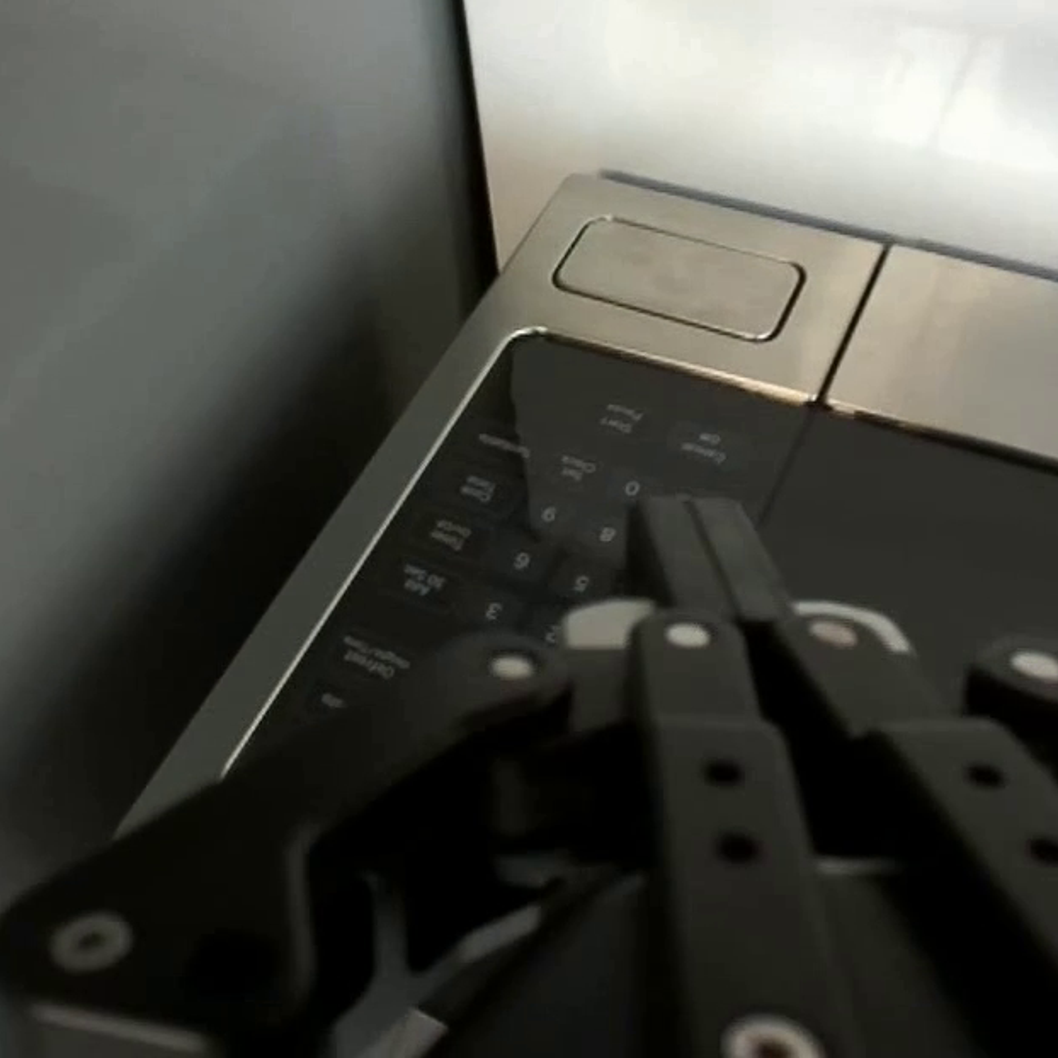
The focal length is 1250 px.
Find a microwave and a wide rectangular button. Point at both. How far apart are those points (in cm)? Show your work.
Microwave: pixel (1038, 460), depth ≈ 30.2 cm
Wide rectangular button: pixel (676, 278), depth ≈ 34.9 cm
Difference across the image ≈ 9.4 cm
Depth difference = 34.9 - 30.2 = 4.7 cm
Straight-line distance = √(difference across the image² + depth difference²) = √(9.4² + 4.7²) = 10.5 cm
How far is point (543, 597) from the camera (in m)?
0.293
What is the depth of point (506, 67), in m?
0.383
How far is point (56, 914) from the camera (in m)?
0.088
